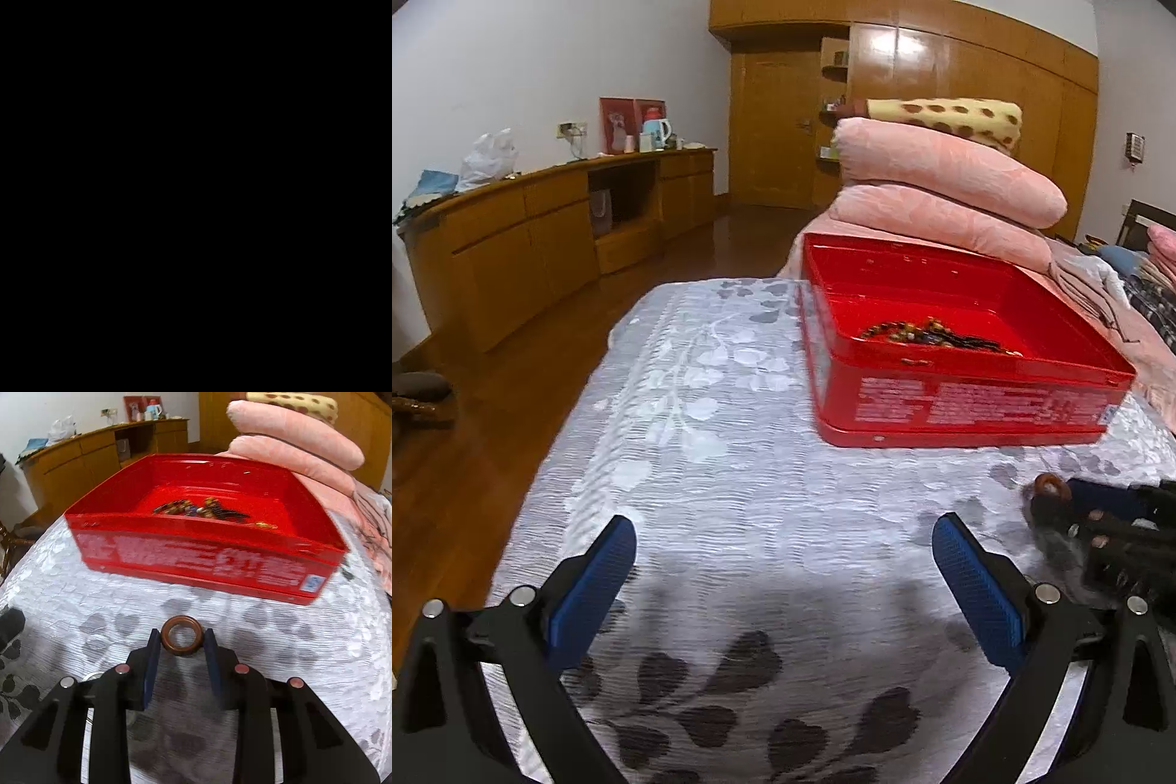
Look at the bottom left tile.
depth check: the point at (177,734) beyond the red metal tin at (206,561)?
No
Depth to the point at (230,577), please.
It's roughly 14.5 cm from the lens.
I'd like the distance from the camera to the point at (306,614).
Approximately 14.8 cm.
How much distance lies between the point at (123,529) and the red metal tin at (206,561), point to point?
My estimate is 6.6 cm.
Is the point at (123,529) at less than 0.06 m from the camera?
No
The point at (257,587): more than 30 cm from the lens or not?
No
